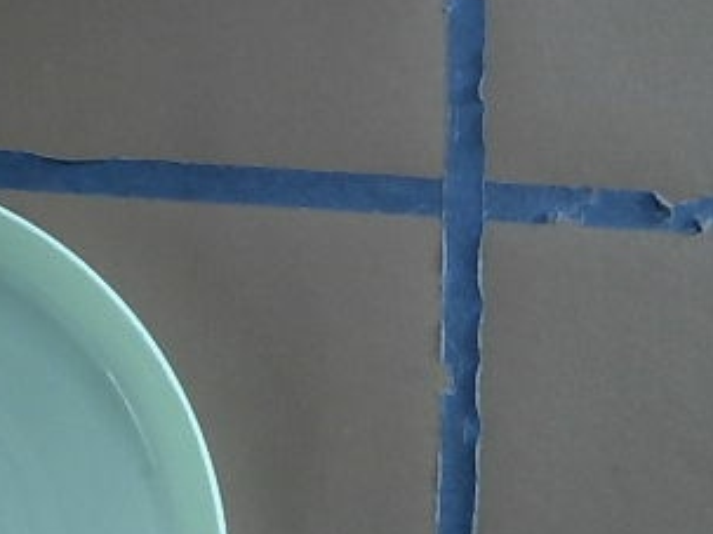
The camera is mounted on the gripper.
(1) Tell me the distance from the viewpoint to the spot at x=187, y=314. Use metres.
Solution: 0.255
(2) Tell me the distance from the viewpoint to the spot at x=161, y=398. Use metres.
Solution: 0.239
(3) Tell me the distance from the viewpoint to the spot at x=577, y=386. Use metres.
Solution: 0.265
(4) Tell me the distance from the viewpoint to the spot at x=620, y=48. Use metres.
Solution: 0.282
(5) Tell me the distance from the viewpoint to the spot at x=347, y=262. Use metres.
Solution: 0.263
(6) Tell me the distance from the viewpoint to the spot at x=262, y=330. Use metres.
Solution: 0.257
